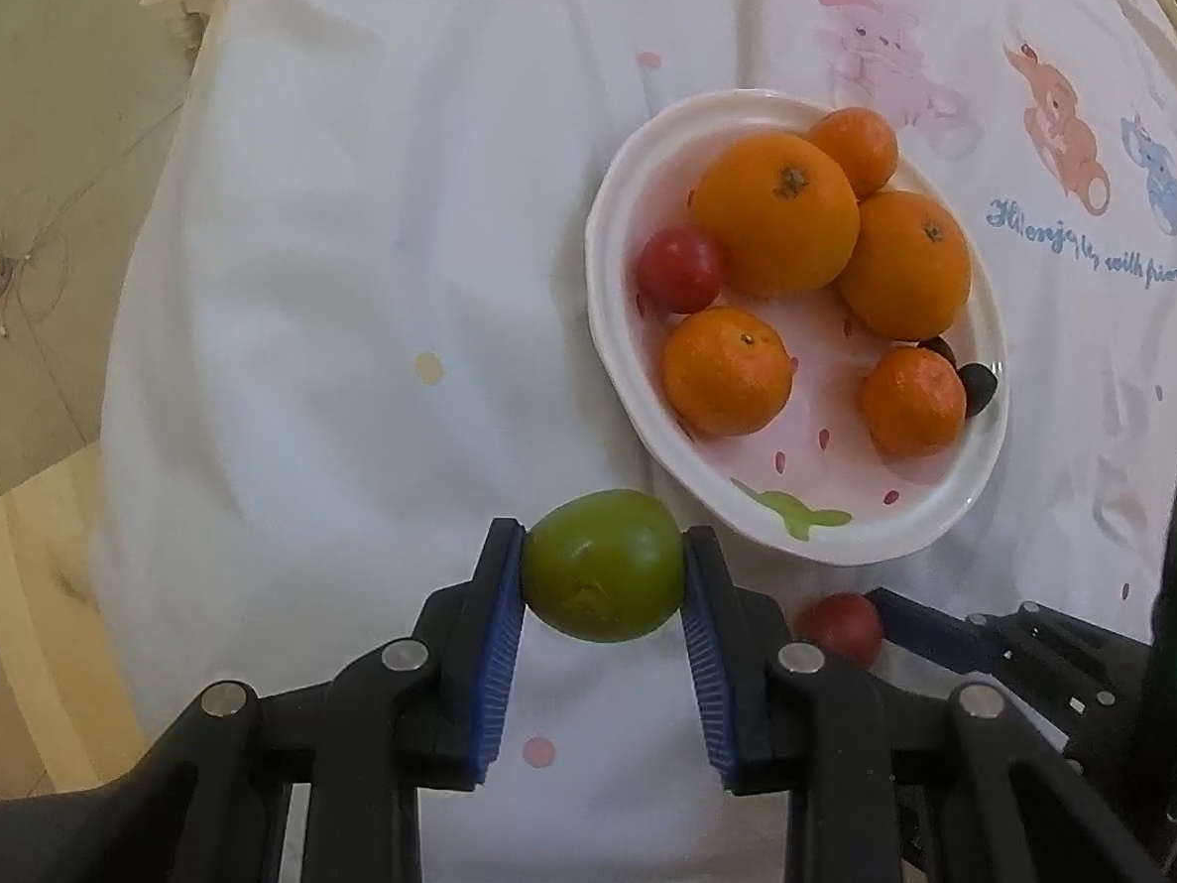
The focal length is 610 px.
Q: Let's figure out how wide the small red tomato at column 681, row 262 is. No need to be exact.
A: approximately 0.03 metres
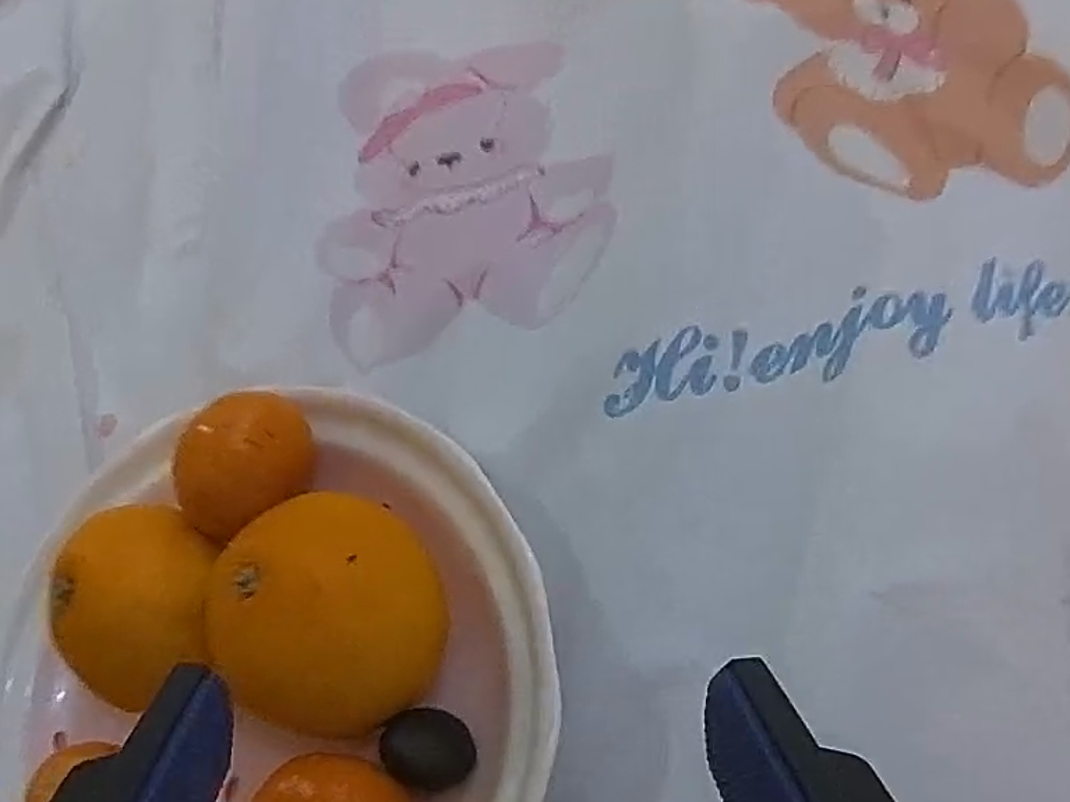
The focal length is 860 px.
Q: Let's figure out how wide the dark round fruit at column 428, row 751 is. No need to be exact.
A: approximately 0.02 metres
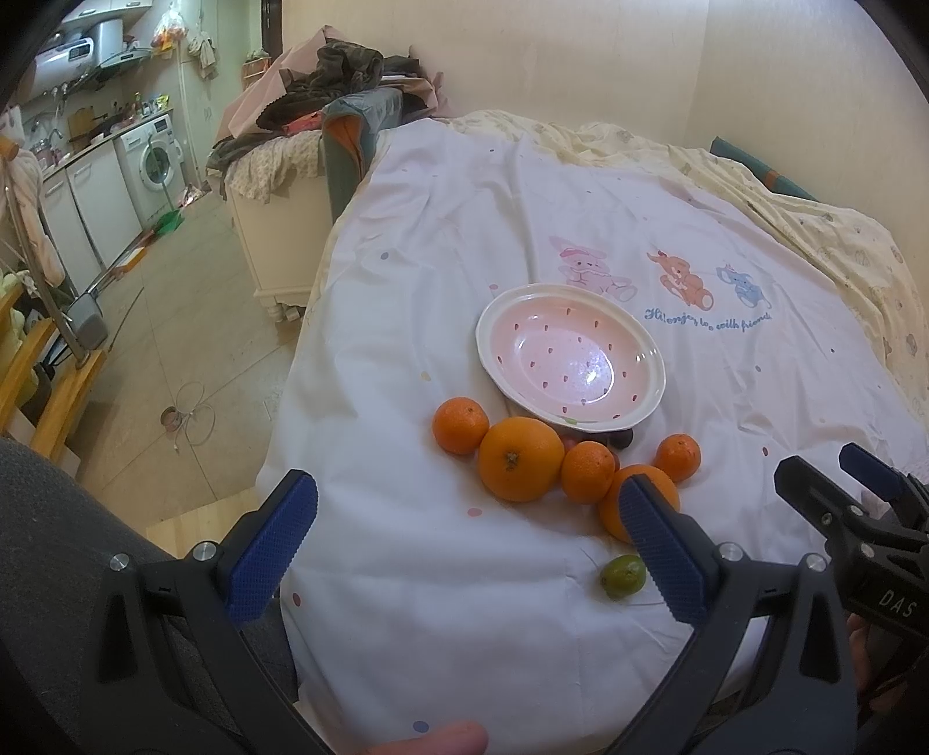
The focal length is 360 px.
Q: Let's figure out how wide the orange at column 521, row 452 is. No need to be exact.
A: approximately 0.06 metres
